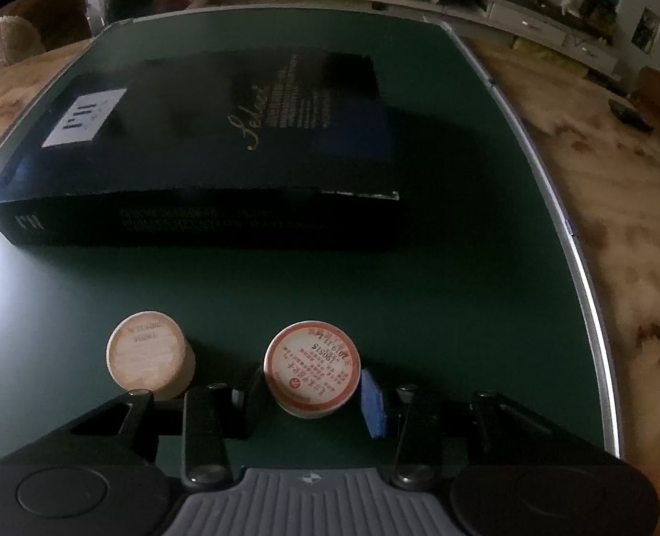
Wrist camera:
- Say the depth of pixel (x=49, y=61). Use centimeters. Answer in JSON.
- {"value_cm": 39}
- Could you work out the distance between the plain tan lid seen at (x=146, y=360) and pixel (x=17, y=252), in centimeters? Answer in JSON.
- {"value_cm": 16}
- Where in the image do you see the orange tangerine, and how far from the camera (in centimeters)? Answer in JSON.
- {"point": null, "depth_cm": null}
